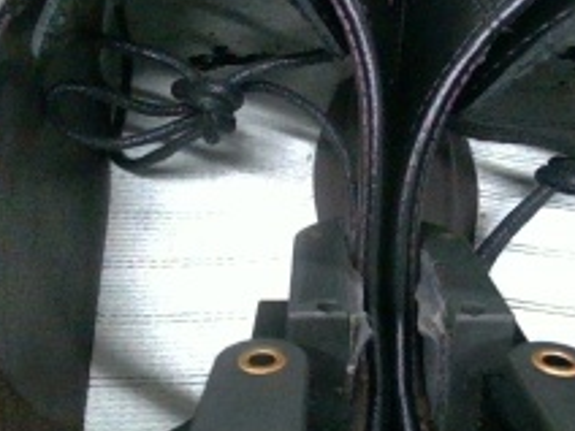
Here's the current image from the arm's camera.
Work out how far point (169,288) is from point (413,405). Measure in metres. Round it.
0.14 meters
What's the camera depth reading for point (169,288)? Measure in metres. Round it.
0.21 meters
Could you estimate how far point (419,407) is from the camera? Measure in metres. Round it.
0.08 meters
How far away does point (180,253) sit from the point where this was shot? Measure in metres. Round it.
0.21 meters
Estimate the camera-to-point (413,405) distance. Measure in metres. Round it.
0.08 meters
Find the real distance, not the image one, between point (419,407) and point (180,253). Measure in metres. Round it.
0.15 meters
